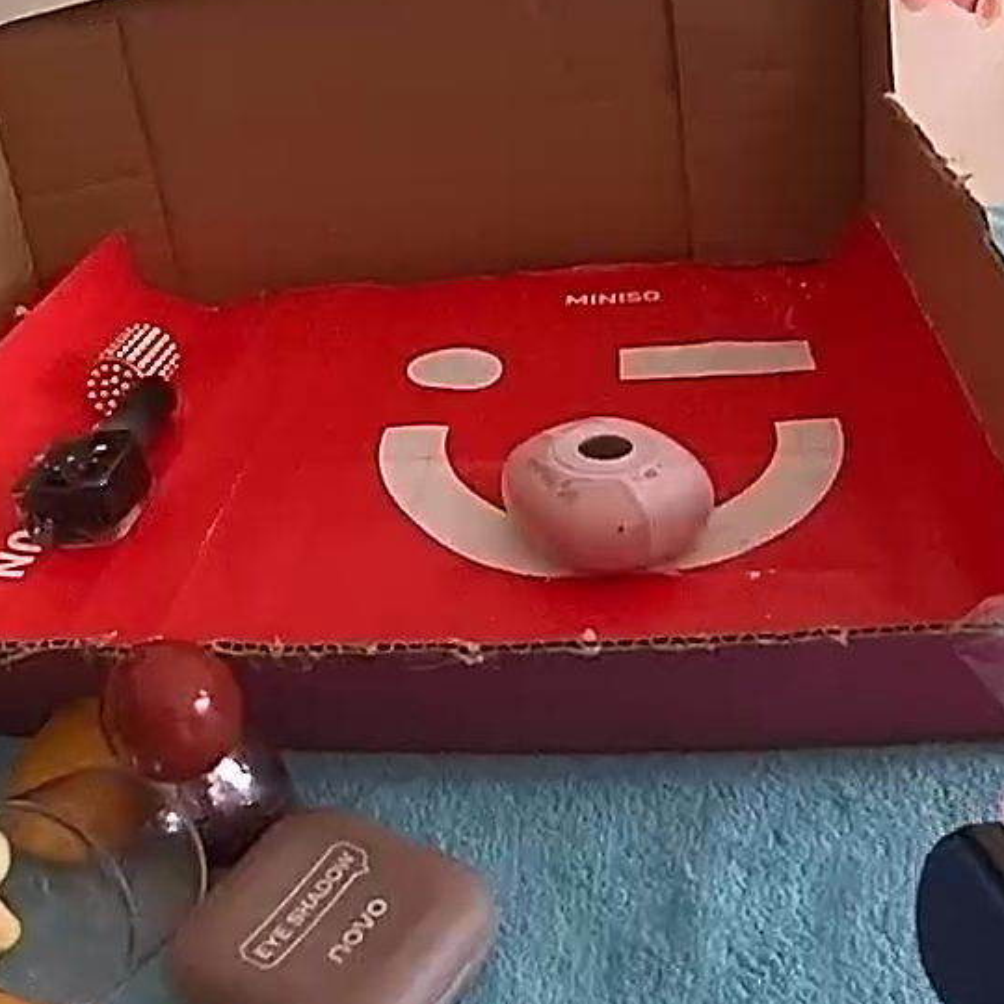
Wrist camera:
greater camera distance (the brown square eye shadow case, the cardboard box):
cardboard box
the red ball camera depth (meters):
0.194
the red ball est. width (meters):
0.026
